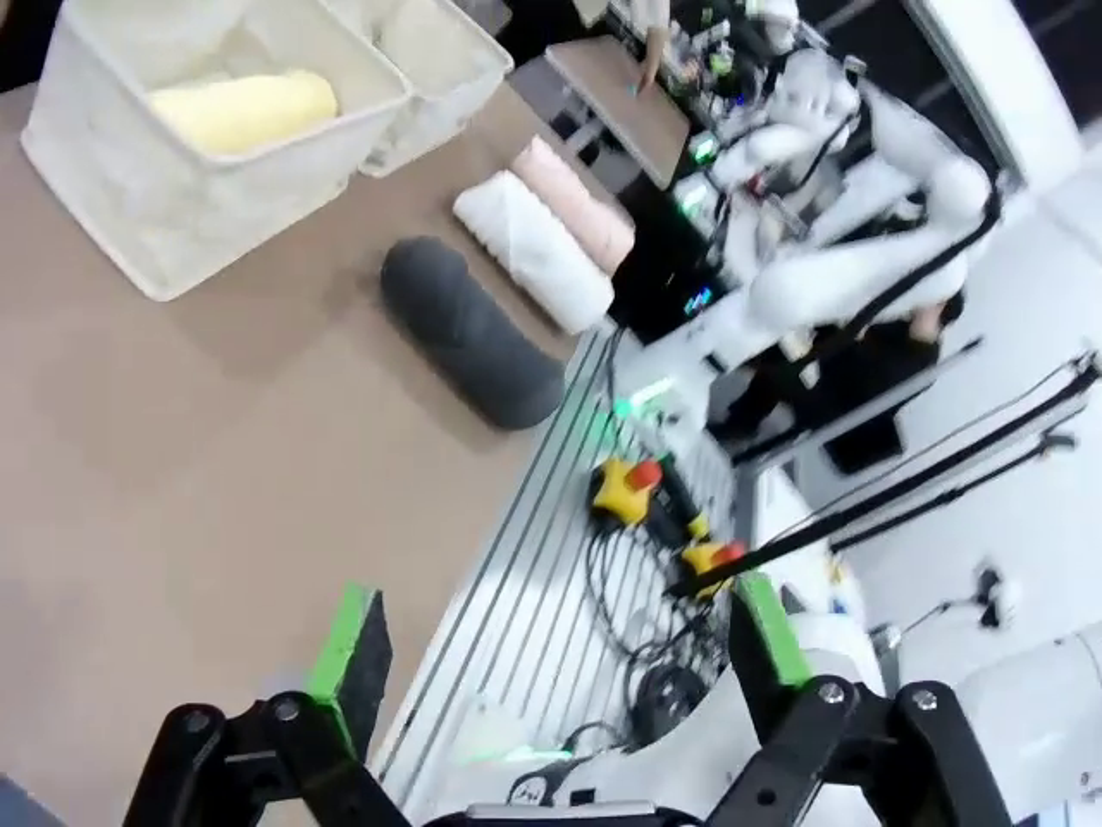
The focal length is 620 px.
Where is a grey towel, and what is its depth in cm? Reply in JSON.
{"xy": [465, 336], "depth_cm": 54.6}
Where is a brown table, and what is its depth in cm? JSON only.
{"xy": [155, 466], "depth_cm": 34.1}
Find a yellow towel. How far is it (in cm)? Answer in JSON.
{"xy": [241, 112], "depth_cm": 42.6}
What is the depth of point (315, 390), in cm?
46.4
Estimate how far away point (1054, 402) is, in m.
0.559
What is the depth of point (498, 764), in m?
0.544
